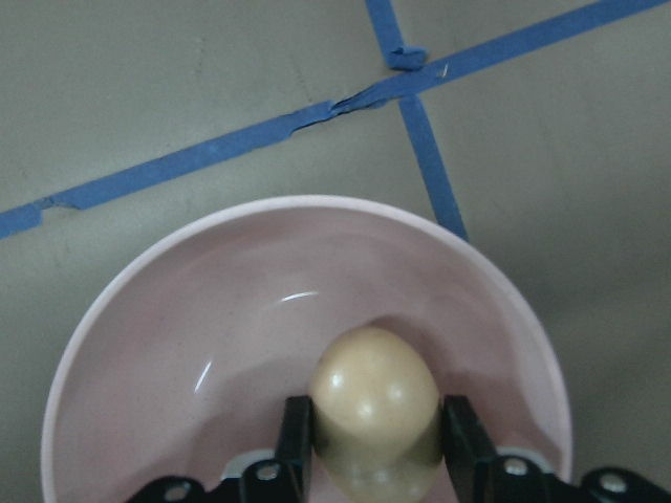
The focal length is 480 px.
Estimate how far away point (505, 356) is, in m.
0.157
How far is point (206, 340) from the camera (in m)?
0.190
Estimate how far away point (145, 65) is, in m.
0.196
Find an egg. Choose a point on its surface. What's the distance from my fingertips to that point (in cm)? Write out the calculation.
Where the fingertips would meet: pixel (375, 427), depth ≈ 16.0 cm
Egg: pixel (373, 390), depth ≈ 14.4 cm
Forward = object depth - fingertip depth = 14.4 - 16.0 = -1.6 cm
Right of the fingertips ≈ -0.2 cm
Down from the fingertips ≈ -1.7 cm
Total distance = √(forward² + right² + down²) = √((-1.6)² + (-0.2)² + (-1.7)²) = 2.3 cm
